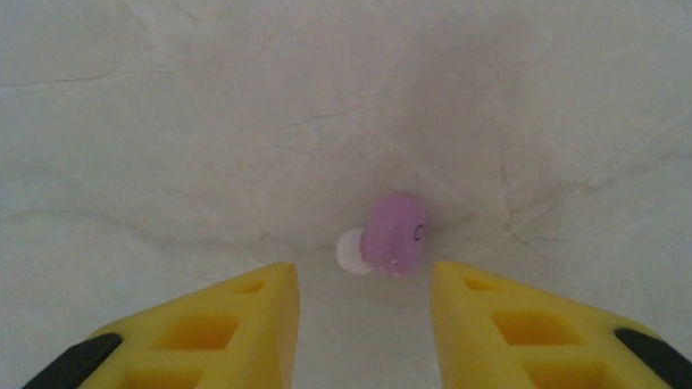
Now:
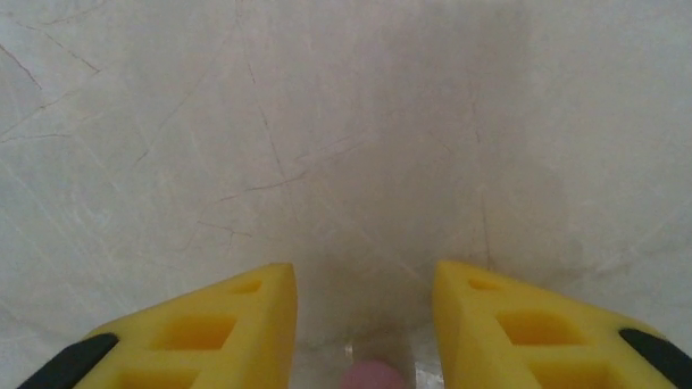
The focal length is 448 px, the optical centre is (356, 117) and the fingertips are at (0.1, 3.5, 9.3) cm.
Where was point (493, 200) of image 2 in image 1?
[507, 129]
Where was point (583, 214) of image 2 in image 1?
[577, 141]
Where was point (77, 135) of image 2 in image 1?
[176, 72]
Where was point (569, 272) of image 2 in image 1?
[566, 187]
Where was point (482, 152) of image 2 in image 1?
[497, 92]
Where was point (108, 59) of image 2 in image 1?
[206, 11]
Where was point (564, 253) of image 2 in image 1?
[562, 171]
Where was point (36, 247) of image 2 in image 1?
[136, 162]
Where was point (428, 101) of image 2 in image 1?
[458, 51]
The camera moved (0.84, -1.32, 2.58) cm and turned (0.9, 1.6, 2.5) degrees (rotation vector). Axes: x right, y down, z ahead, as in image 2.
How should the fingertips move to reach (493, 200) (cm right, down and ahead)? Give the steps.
In image 1: (507, 129)
Lens distortion: small
Without the rotation = (507, 129) rotated by (-0.9, -1.6, -2.5) degrees = (494, 130)
Shift in y = 130 - 200 = -70 px
Pixels from centre = 130 - 117 = 13 px
Depth = (focal length * move down - pixels from centre * move ahead) / shift = (448 * (-1.32) - 13 * 2.58) / (-70) = (-591.36 - 33.54) / (-70) = -624.9 / (-70) = 8.9 cm
Right of the camera = (x - centre x) * depth / focal length = (493 - 356) * 8.9 / 448 = 2.7 cm
Down from the camera = (y - centre y) * depth / focal length = (200 - 117) * 8.9 / 448 = 1.6 cm
From the fingertips = (right, down, depth) - fingertips = (2.7, 1.6, 8.9) - (0.1, 3.5, 9.3) = (2.6, -1.9, -0.4) cm
Would closing now pinch that exact spot? maybe
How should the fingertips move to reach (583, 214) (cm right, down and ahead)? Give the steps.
In image 1: (577, 141)
Lens distortion: small
Without the rotation = (577, 141) rotated by (-0.9, -1.6, -2.5) degrees = (563, 138)
Shift in y = 138 - 214 = -76 px
Pixels from centre = 138 - 117 = 21 px
Depth = (focal length * move down - pixels from centre * move ahead) / shift = (448 * (-1.32) - 21 * 2.58) / (-76) = (-591.36 - 54.18) / (-76) = -645.54 / (-76) = 8.5 cm
Right of the camera = (x - centre x) * depth / focal length = (583 - 356) * 8.5 / 448 = 4.3 cm
Down from the camera = (y - centre y) * depth / focal length = (214 - 117) * 8.5 / 448 = 1.8 cm
From the fingertips = (right, down, depth) - fingertips = (4.3, 1.8, 8.5) - (0.1, 3.5, 9.3) = (4.2, -1.7, -0.8) cm
Would closing now pinch that exact spot? maybe
